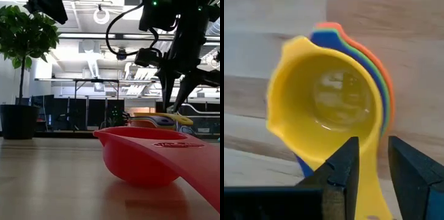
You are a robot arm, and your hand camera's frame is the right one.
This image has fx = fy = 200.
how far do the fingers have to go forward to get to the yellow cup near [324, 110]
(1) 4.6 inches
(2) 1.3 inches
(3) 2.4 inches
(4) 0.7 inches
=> (3)
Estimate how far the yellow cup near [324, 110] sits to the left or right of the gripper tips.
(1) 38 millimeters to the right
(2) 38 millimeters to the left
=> (2)
